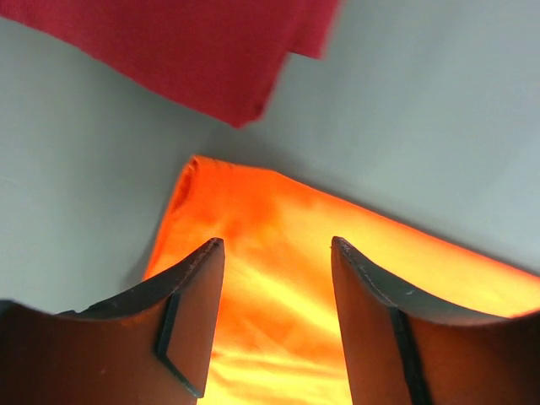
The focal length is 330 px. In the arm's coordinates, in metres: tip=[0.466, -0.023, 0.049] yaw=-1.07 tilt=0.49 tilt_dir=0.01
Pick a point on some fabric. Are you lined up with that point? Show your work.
Fabric: at (213, 55)
Going straight down, the gripper lands at: (265, 221)
Error right in the image ≈ -0.023 m
Error up in the image ≈ 0.080 m
Image right, in the arm's axes = (cos(yaw), sin(yaw)) = (cos(-1.07), sin(-1.07)) = (0.480, -0.877)
Image up, in the arm's axes = (-sin(yaw), cos(yaw)) = (0.877, 0.480)
Move = error right × image right + error up × image up = -0.023 × (0.480, -0.877) + 0.080 × (0.877, 0.480) = (0.059, 0.059) m
Target = tip + move = (0.466, -0.023) + (0.059, 0.059) = (0.525, 0.036) m
Length of the move = √(0.059² + 0.059²) = 0.083 m
Lined up (within 0.02 m)? 0.083 ≥ 0.02, so no
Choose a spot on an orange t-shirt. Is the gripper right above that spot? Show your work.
Orange t-shirt: at (278, 352)
Going straight down, the gripper lands at: (265, 221)
Error right in the image ≈ 0.004 m
Error up in the image ≈ -0.087 m
Image right, in the arm's axes = (cos(yaw), sin(yaw)) = (cos(-1.07), sin(-1.07)) = (0.480, -0.877)
Image up, in the arm's axes = (-sin(yaw), cos(yaw)) = (0.877, 0.480)
Move = error right × image right + error up × image up = 0.004 × (0.480, -0.877) + (-0.087) × (0.877, 0.480) = (-0.074, -0.045) m
Target = tip + move = (0.466, -0.023) + (-0.074, -0.045) = (0.392, -0.068) m
Length of the move = √((-0.074)² + (-0.045)²) = 0.087 m
Lined up (within 0.02 m)? 0.087 ≥ 0.02, so no
